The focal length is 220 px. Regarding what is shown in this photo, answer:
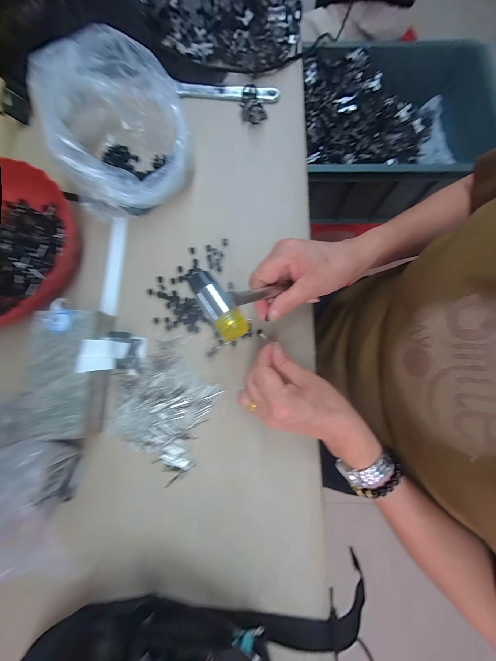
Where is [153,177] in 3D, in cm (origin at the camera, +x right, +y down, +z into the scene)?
(-13.1, -21.2, 31.1)

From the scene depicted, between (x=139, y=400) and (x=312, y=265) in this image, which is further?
(x=139, y=400)

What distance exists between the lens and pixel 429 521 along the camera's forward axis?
0.672ft

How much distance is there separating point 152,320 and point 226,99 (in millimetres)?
404

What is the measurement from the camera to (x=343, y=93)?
480 mm

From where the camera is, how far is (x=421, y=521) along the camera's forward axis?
0.210 metres

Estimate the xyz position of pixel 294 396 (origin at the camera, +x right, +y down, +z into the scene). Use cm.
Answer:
(4.5, 6.4, 21.6)

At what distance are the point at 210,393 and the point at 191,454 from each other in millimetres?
76

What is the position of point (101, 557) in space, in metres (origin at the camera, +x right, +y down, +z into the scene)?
(-0.164, 0.254, 0.252)

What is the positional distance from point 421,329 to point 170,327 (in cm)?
28.1

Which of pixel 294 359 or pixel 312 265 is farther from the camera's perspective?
pixel 294 359

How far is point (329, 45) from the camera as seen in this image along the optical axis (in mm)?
512

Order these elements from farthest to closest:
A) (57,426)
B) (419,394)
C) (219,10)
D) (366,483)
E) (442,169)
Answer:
(442,169)
(219,10)
(57,426)
(366,483)
(419,394)

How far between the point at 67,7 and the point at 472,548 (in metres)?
0.810

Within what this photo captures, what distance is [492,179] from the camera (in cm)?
24.4

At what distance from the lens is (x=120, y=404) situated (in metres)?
0.286

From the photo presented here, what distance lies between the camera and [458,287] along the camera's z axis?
180 mm

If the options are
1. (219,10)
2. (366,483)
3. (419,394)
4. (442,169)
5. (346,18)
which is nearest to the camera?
(419,394)

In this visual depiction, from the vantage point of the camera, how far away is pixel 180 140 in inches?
12.32

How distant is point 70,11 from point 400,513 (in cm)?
77.6

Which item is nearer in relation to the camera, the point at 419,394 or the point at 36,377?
the point at 419,394

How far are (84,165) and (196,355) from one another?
0.885ft

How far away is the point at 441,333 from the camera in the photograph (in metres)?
0.185
